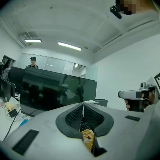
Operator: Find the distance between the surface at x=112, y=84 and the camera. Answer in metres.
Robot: Looks like 1.336 m.
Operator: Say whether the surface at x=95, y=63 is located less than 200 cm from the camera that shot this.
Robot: no
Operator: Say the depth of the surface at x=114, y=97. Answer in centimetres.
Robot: It's about 115.1 cm away.
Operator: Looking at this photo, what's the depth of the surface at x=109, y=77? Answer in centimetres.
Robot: Roughly 149.5 cm.
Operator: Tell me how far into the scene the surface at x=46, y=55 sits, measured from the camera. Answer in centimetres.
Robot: The surface at x=46, y=55 sits about 228.2 cm away.
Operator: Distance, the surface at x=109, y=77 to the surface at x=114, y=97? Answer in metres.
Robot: About 0.692 m, straight-line.
